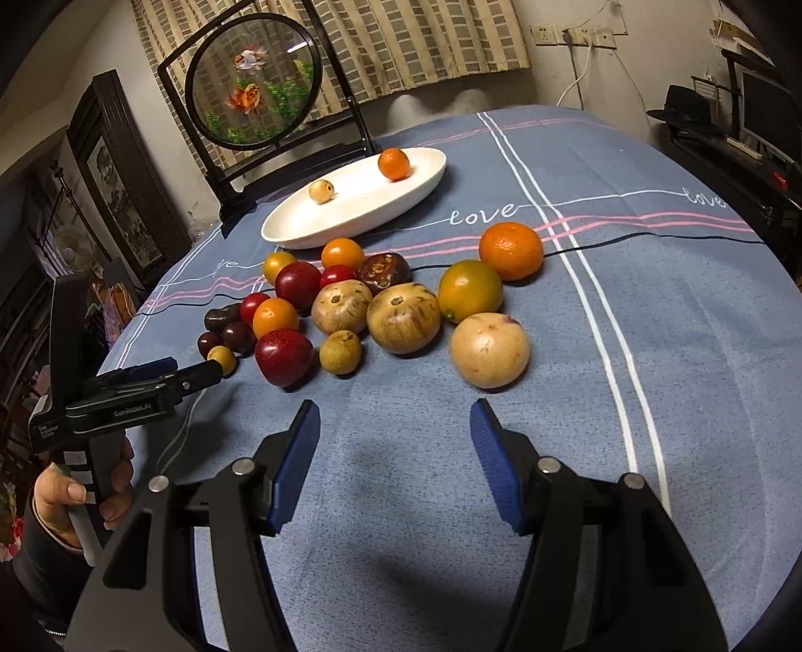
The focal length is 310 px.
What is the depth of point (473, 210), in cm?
27.7
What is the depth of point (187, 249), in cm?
136.0
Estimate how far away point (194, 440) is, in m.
0.192
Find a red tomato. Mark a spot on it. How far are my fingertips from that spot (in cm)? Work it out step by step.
Where the fingertips would meet: at (399, 412), depth ~ 12.9 cm
Red tomato: at (338, 272), depth ~ 23.7 cm
Ahead = object depth - fingertip depth = 23.7 - 12.9 = 10.8 cm
Right of the fingertips ~ -4.7 cm
Down from the fingertips ~ -8.0 cm
Total distance = sqrt(ahead**2 + right**2 + down**2) = sqrt(10.8**2 + (-4.7)**2 + (-8.0)**2) = 14.2 cm
